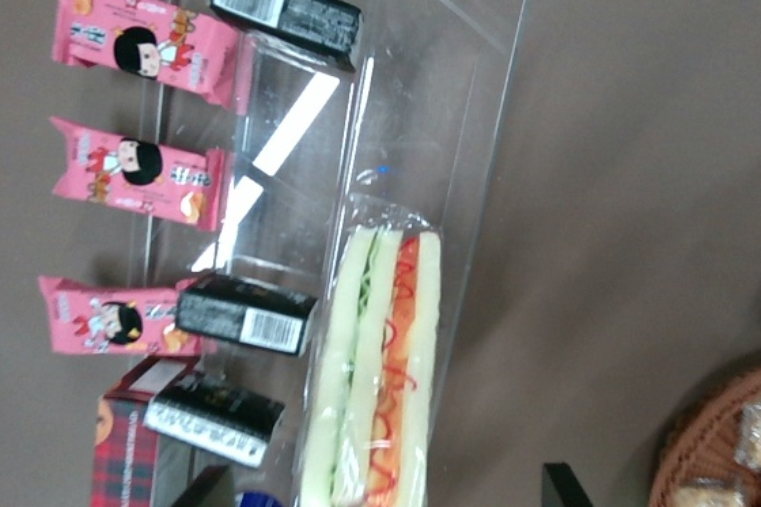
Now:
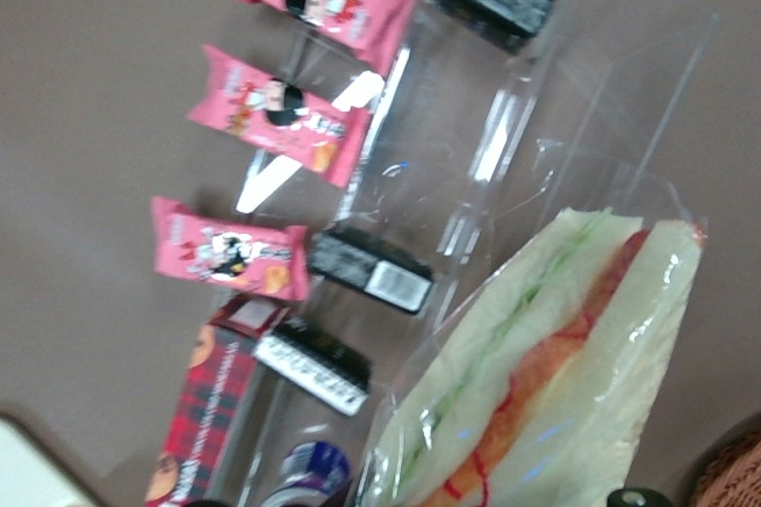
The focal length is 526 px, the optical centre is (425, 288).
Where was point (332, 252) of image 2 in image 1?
[196, 308]
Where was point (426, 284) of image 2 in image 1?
[299, 323]
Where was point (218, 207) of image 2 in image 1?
[116, 271]
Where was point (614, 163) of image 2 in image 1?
[504, 154]
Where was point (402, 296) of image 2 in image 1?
[278, 340]
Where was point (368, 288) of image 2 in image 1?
[242, 338]
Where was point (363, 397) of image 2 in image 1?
[264, 446]
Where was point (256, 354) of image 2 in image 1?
[146, 423]
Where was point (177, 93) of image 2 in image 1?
[49, 166]
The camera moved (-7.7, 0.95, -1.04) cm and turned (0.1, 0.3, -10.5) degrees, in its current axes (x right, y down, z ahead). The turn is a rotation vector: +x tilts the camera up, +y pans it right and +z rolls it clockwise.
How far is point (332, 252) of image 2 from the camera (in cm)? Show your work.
Same point in image 1: (196, 308)
Lens distortion: small
Without the rotation = (196, 308) rotated by (-0.1, -0.3, 10.5) degrees = (193, 267)
Disparity in x = 193 − 332 = -139 px
Pixels from centre = 193 − 425 = -232 px
Depth = (focal length × move right − pixels from centre × move ahead) / disparity = (526 × (-7.7) − (-232) × (-1.04)) / (-139) = (-4050.2 − 241.28) / (-139) = -4291.48 / (-139) = 30.9 cm
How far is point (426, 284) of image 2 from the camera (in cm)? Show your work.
Same point in image 1: (299, 323)
Lens distortion: small
Without the rotation = (299, 323) rotated by (-0.1, -0.3, 10.5) degrees = (292, 300)
Disparity in x = 292 − 426 = -134 px
Pixels from centre = 292 − 425 = -133 px
Depth = (focal length × move right − pixels from centre × move ahead) / disparity = (526 × (-7.7) − (-133) × (-1.04)) / (-134) = (-4050.2 − 138.32) / (-134) = -4188.52 / (-134) = 31.3 cm
